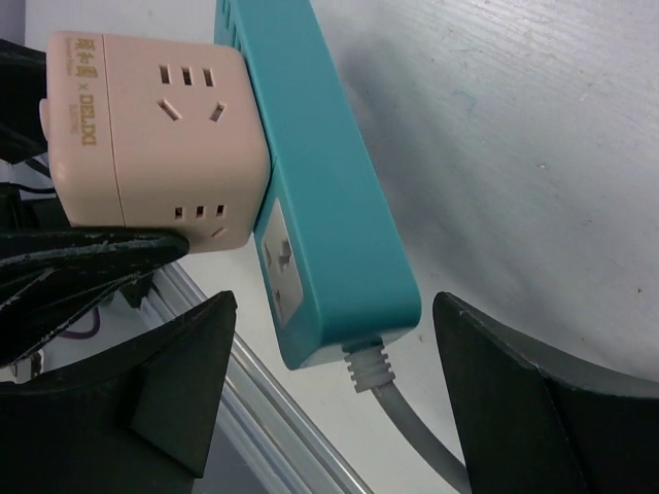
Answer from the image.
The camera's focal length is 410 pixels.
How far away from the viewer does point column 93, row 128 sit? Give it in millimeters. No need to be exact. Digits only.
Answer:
106
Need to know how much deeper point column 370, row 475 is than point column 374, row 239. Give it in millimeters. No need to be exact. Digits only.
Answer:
147
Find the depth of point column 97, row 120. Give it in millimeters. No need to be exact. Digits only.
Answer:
107
